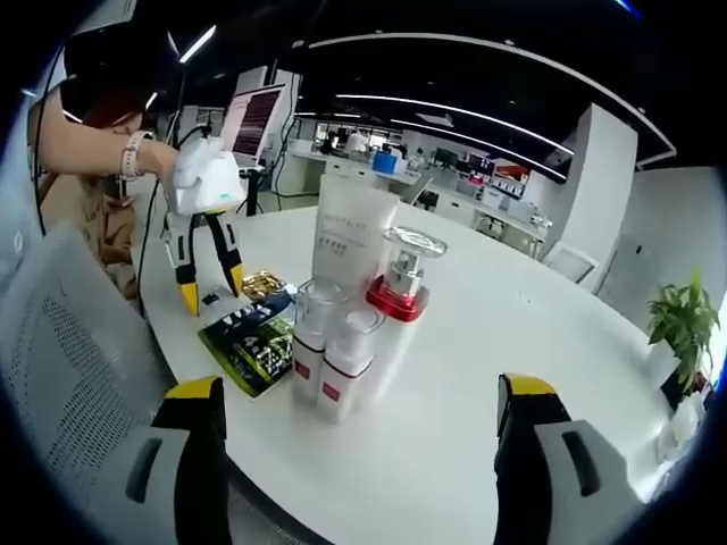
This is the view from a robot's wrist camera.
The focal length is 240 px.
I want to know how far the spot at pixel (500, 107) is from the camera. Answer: 2.835 metres
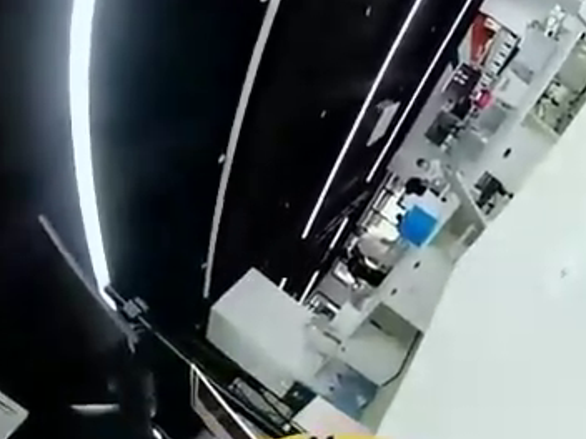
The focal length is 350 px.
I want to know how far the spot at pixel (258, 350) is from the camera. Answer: 4.194 metres
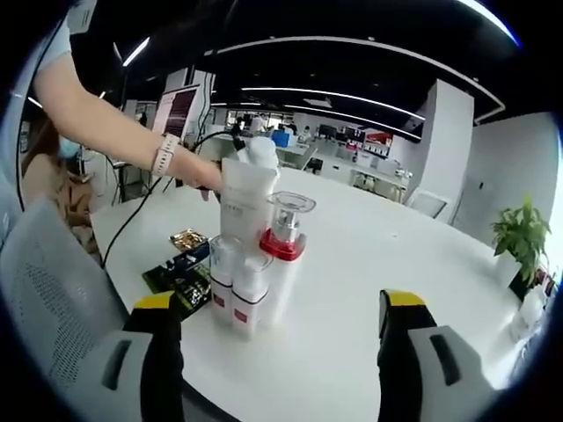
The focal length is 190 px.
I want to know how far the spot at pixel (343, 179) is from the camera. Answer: 2.325 metres
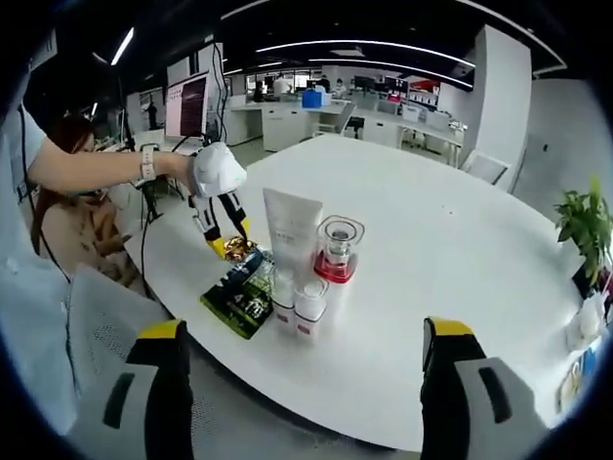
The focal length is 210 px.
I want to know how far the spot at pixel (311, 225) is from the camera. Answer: 0.179 metres
